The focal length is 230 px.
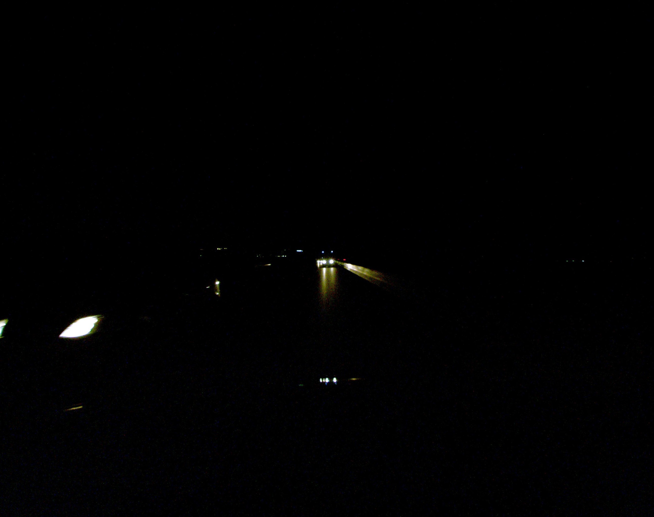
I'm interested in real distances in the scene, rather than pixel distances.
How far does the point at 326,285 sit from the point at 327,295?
395 cm

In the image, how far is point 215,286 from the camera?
21.2 feet

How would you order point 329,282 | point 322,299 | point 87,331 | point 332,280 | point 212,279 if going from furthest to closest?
point 332,280
point 329,282
point 322,299
point 212,279
point 87,331

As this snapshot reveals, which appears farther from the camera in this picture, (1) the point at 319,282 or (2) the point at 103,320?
(1) the point at 319,282

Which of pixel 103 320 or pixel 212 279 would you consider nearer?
pixel 103 320

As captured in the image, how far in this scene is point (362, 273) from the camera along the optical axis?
18771 mm

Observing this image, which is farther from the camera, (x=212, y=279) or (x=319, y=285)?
(x=319, y=285)

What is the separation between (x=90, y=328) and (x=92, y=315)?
0.39m

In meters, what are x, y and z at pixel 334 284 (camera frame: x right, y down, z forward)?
(0.37, 1.49, 14.61)

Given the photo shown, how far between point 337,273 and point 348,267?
335 inches

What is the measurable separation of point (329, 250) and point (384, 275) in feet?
118

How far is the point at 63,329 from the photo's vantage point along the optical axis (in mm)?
3275

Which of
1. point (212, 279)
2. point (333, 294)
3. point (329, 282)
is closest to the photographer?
point (212, 279)

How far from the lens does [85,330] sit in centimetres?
332

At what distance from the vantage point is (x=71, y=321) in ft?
11.2

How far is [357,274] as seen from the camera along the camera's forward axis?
68.5ft

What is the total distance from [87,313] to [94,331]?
49 centimetres

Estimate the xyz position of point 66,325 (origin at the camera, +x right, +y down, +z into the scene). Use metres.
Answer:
(-3.77, 0.93, 3.31)

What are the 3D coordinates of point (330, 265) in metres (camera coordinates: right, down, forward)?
(0.40, 0.81, 45.53)

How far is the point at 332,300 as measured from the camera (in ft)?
29.9

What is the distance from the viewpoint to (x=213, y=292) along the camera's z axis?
21.0 feet

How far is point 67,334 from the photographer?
333 cm

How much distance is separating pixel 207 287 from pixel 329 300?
450 centimetres
